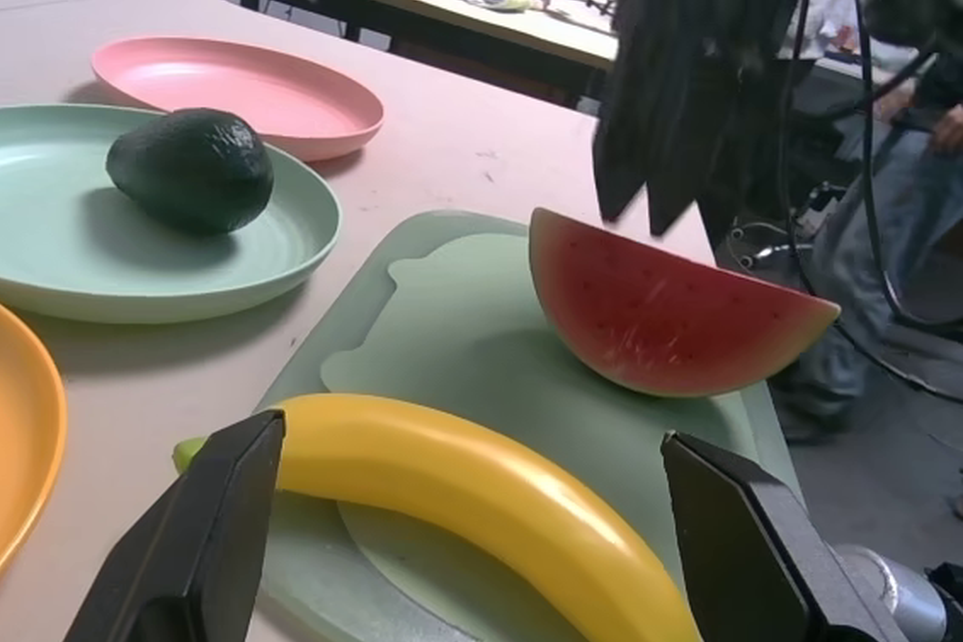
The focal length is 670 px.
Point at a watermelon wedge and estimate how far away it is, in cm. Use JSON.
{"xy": [662, 322], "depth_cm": 27.1}
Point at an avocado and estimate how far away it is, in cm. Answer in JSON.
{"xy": [193, 167], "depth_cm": 28.7}
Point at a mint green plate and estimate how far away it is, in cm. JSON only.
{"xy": [4, 194], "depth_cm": 30.3}
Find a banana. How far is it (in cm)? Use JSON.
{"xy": [421, 462], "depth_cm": 19.0}
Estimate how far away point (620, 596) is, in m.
0.17
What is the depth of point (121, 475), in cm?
20.6
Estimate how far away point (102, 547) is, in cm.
18.5
